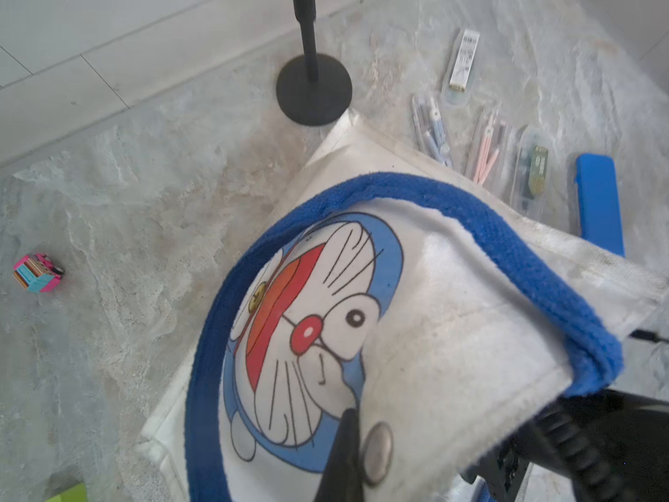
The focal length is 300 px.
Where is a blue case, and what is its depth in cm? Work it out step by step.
Position in the image: (595, 166)
Edge pixels: (579, 207), (619, 203)
Span in pixels = √((619 − 579)² + (207 − 203)²) = 40 px
Physical span ≈ 5.4 cm
Distance = focal length × physical span / span in pixels = 300 × 5.4 / 40 = 40.5 cm
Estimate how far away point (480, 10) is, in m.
0.497
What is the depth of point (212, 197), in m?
0.400
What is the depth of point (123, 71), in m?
0.409
